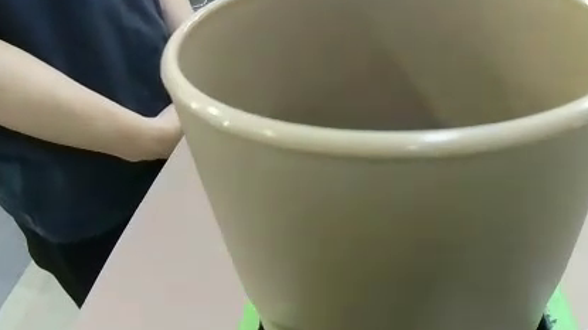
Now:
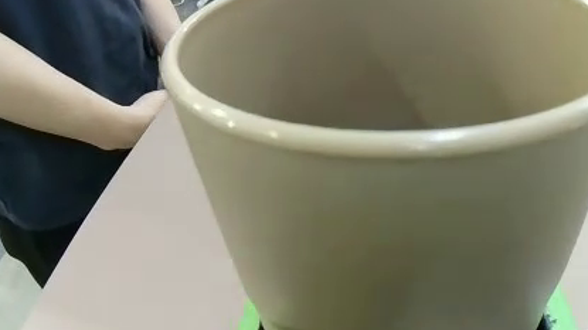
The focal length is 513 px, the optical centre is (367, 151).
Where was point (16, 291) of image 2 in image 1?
[44, 295]
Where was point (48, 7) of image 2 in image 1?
[68, 21]
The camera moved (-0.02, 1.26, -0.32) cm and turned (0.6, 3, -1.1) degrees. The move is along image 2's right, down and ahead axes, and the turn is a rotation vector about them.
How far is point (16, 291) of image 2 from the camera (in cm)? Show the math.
Same point in image 1: (44, 295)
Lens distortion: too large to triangulate
Estimated depth ≈ 124.6 cm
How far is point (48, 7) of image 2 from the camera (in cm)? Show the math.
Same point in image 1: (68, 21)
Lens distortion: too large to triangulate
Estimated depth ≈ 43.1 cm
